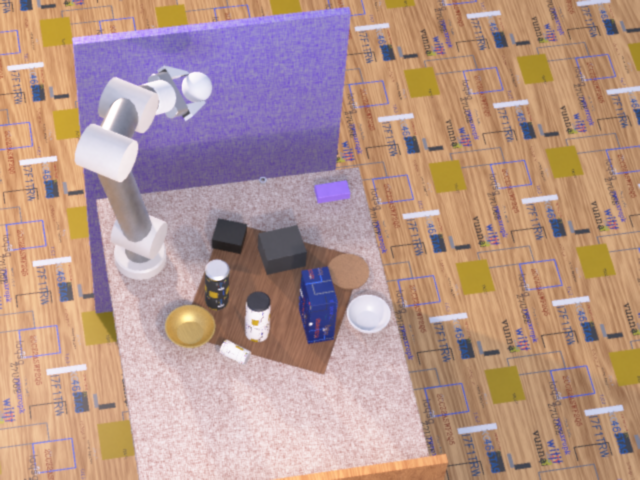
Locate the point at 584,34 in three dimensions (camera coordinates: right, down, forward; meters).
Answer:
(0.814, -0.632, 6.073)

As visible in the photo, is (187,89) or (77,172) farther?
(77,172)

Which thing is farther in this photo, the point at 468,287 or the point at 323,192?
the point at 468,287

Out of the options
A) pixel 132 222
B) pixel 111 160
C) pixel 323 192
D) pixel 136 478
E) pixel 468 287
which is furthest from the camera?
pixel 468 287

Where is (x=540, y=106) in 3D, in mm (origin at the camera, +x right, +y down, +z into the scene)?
(660, -400, 5906)

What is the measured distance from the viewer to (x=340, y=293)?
4454mm

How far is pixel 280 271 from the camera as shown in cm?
447.5

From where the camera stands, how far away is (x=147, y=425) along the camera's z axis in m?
4.244

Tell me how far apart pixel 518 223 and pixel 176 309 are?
62.20 inches

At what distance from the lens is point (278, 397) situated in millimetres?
4299

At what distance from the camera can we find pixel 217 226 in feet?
14.748

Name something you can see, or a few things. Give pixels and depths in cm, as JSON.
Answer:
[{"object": "battery", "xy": [235, 352], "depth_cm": 431.7}, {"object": "ball", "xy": [196, 87], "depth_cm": 434.8}]

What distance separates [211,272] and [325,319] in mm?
269

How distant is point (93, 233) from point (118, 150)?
1210 millimetres

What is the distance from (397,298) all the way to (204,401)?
1.316 m

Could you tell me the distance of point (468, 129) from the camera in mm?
5844

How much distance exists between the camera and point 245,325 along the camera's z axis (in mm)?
4352

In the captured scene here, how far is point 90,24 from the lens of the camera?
5.996 meters
